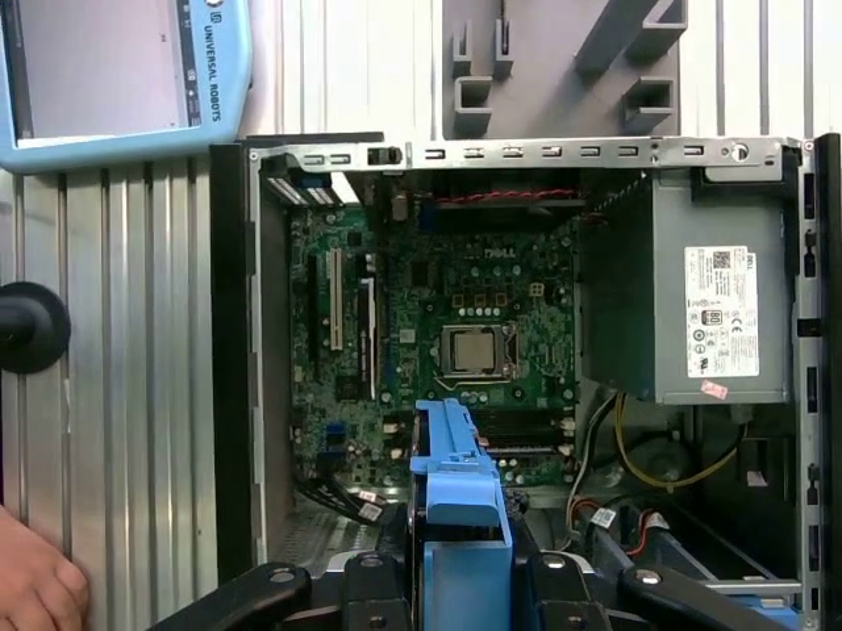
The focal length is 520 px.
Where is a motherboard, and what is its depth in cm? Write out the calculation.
Location: (411, 309)
Endpoints: (294, 345), (574, 341)
Span in pixels = √((574 − 294)² + (345 − 341)²) = 280 px
Actual span ≈ 24.0 cm
Depth = focal length × actual span ÷ span in pixels = 520 × 24.0 ÷ 280 = 44.6 cm
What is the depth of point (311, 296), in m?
0.444
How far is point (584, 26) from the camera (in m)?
0.454
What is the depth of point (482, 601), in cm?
12.1
